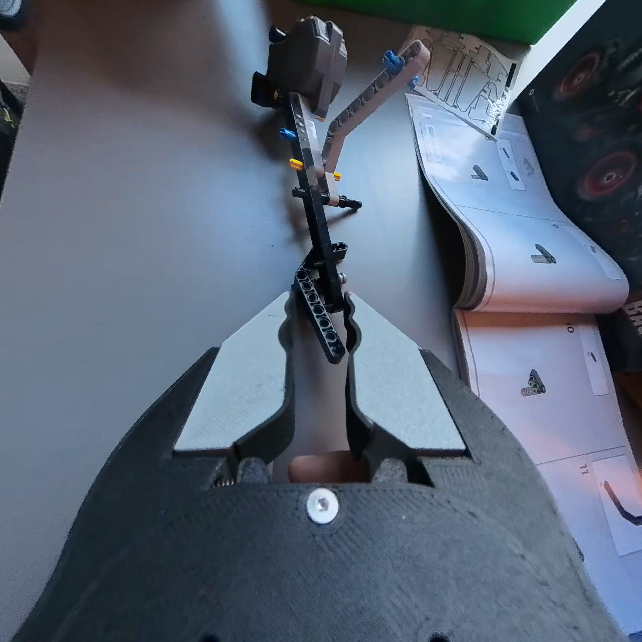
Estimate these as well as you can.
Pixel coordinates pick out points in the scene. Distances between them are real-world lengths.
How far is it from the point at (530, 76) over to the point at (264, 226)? 0.328m
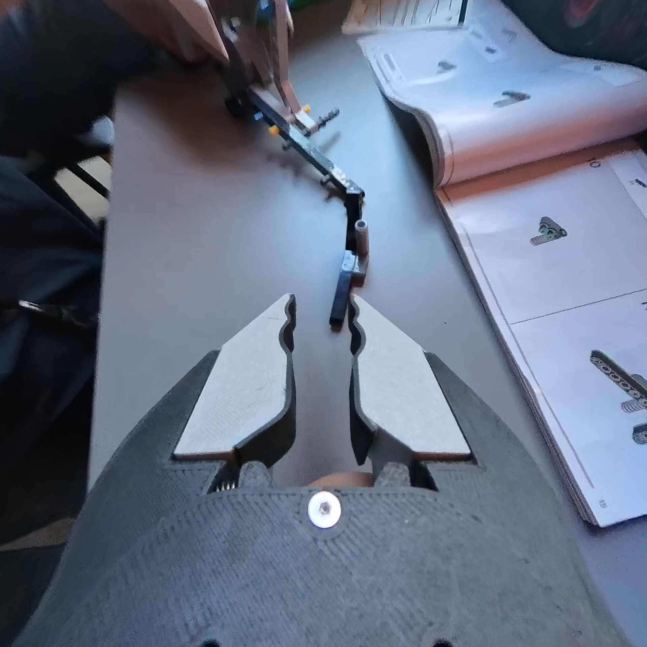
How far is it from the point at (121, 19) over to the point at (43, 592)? 0.487m
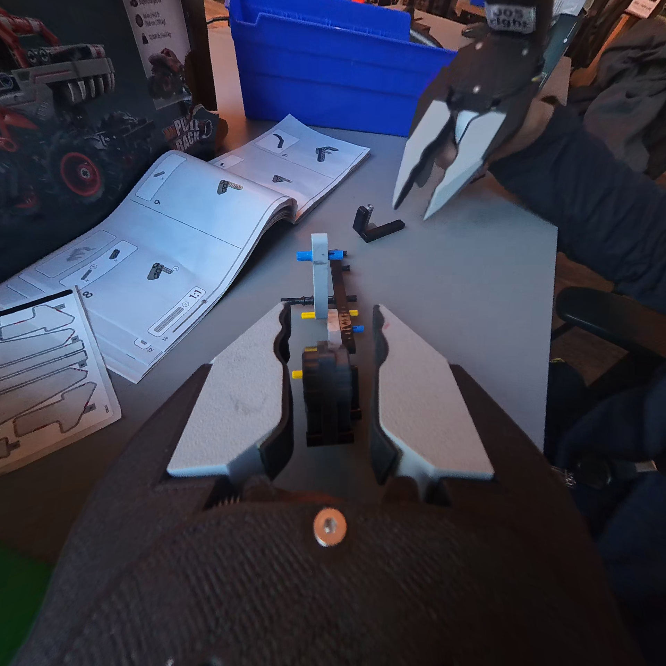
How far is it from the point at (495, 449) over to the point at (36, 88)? 0.291m
